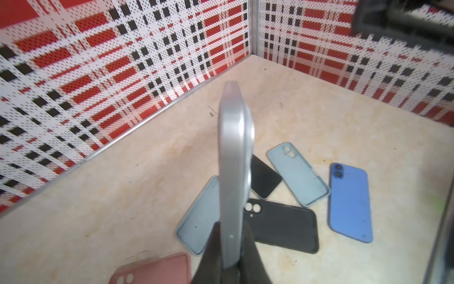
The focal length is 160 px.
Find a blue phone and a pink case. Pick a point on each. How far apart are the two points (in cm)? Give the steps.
Blue phone: at (350, 201), depth ≈ 32.9 cm
Pink case: at (157, 270), depth ≈ 30.2 cm
Offset in the image plane ≈ 40.2 cm
Depth offset = 32.9 − 30.2 = 2.7 cm
Total distance = √(offset in the image plane² + depth offset²) = √(40.2² + 2.7²) = 40.3 cm
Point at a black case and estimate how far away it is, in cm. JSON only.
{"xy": [282, 226], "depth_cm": 31.9}
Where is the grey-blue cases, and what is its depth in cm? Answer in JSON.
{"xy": [298, 174], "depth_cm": 37.7}
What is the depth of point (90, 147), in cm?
52.8
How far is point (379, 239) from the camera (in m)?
0.291
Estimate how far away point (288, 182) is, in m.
0.368
